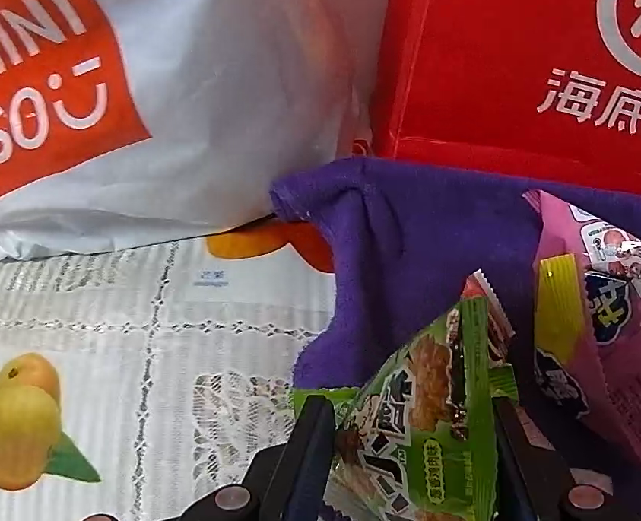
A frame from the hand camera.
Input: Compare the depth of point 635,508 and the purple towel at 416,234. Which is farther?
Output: Of point 635,508 and the purple towel at 416,234, the more distant from the viewpoint is the purple towel at 416,234.
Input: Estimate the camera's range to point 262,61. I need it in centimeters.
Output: In camera coordinates, point 262,61 has a depth of 16.2 cm.
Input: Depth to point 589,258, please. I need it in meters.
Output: Point 589,258 is at a depth of 0.149 m.
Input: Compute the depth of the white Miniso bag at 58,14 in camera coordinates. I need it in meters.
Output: Seen from the camera, the white Miniso bag at 58,14 lies at a depth of 0.121 m.
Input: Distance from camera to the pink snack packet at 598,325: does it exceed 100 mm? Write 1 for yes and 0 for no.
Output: 1
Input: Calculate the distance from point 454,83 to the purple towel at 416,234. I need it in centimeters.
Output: The 3D distance between point 454,83 and the purple towel at 416,234 comes to 7.6 cm.
